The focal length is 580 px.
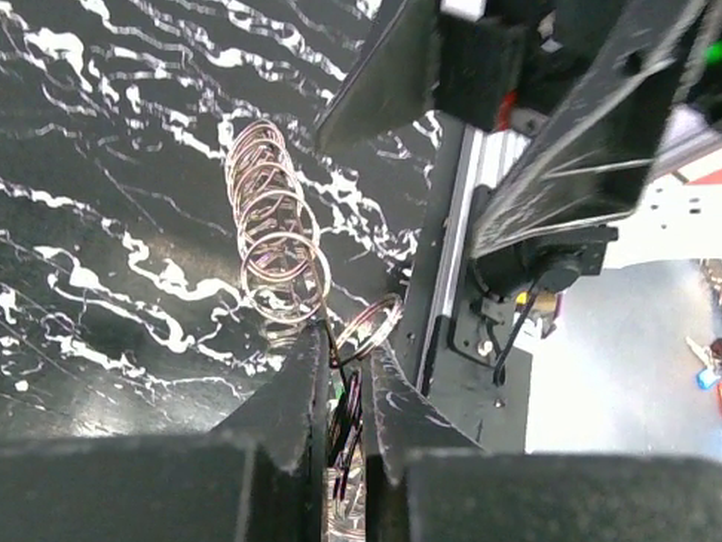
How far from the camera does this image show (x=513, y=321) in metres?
0.59

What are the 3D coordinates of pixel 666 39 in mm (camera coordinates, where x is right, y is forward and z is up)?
(95, 178, 72)

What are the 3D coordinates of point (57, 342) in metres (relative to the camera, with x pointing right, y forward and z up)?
(-0.199, 0.376, -0.047)

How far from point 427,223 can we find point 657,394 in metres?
0.36

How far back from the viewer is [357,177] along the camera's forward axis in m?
0.56

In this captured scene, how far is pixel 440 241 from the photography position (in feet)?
1.94

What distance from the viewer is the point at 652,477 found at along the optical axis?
34 mm

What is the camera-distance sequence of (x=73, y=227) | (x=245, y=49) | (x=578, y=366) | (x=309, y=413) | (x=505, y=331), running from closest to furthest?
1. (x=309, y=413)
2. (x=73, y=227)
3. (x=245, y=49)
4. (x=505, y=331)
5. (x=578, y=366)

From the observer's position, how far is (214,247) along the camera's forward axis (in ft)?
1.50

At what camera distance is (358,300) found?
0.51 metres

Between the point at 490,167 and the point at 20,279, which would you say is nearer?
the point at 20,279

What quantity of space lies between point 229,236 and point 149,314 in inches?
3.58

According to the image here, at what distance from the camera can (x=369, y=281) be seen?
525 millimetres

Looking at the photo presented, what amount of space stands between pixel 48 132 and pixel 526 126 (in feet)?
1.12

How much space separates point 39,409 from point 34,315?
61mm

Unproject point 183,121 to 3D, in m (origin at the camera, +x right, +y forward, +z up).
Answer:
(-0.147, 0.478, 0.124)

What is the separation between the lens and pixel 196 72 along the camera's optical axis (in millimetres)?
499

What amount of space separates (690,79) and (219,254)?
0.35 metres

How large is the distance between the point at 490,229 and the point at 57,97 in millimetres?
373

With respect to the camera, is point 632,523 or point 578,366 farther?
point 578,366

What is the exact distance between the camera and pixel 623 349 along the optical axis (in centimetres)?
68.4

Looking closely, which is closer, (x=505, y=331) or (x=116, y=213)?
(x=116, y=213)

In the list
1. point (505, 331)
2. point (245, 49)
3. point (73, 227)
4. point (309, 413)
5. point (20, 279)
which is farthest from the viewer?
point (505, 331)
